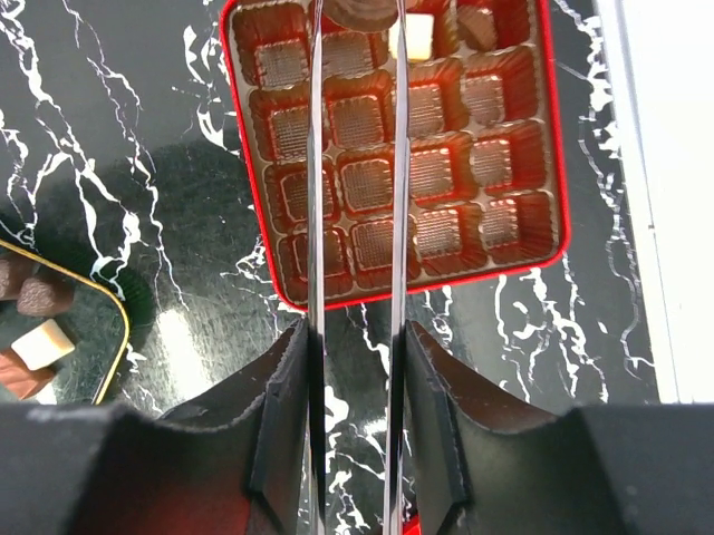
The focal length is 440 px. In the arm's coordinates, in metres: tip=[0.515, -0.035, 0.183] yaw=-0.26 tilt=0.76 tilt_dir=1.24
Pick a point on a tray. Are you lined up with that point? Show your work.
Tray: at (499, 233)
Going straight down, the gripper lands at: (346, 276)
Error right in the picture ≈ 0.112 m
Error up in the picture ≈ 0.027 m
Picture right, in the arm's axes = (cos(yaw), sin(yaw)) = (cos(-0.26), sin(-0.26)) = (0.966, -0.257)
Picture up, in the arm's axes = (-sin(yaw), cos(yaw)) = (0.257, 0.966)
Move = error right × picture right + error up × picture up = 0.112 × (0.966, -0.257) + 0.027 × (0.257, 0.966) = (0.115, -0.003) m
New position = tip + move = (0.515, -0.035) + (0.115, -0.003) = (0.630, -0.038) m
Distance to move = √(0.115² + (-0.003)²) = 0.115 m
Lined up (within 0.02 m)? 0.115 ≥ 0.02, so no
